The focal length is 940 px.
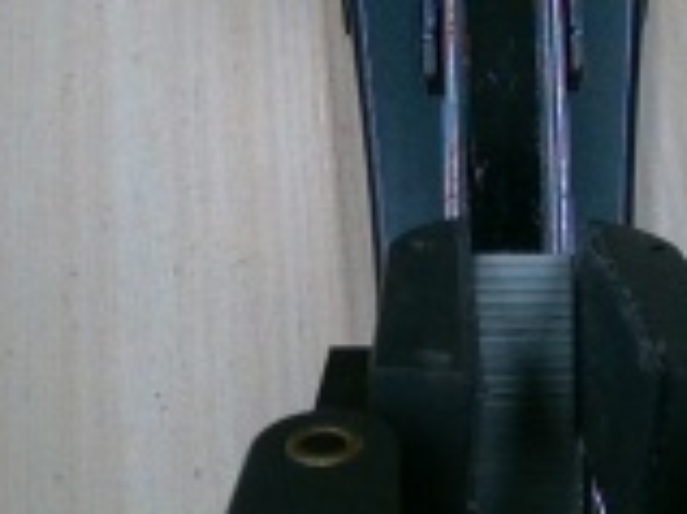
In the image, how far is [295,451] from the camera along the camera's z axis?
67mm

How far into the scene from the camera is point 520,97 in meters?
0.128

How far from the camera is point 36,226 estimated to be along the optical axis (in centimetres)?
17.6

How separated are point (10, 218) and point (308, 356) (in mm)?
60

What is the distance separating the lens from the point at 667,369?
6.8cm

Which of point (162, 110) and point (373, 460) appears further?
point (162, 110)

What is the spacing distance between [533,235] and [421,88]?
0.045 m

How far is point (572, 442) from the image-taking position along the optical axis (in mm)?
94

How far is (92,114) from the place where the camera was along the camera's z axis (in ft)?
0.585

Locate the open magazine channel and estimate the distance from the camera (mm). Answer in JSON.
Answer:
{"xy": [503, 66], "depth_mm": 134}

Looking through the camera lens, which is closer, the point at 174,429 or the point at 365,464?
the point at 365,464

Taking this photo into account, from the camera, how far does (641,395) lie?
0.071 m

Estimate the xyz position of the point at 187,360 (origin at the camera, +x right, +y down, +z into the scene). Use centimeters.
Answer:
(-2.6, 1.8, 16.7)

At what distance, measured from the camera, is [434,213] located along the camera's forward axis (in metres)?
0.151

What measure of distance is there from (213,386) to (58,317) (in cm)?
3.1

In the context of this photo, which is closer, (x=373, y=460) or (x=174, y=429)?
(x=373, y=460)

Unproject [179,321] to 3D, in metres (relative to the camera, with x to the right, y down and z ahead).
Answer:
(-0.028, 0.011, 0.168)

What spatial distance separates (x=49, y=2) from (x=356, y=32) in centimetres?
6.2
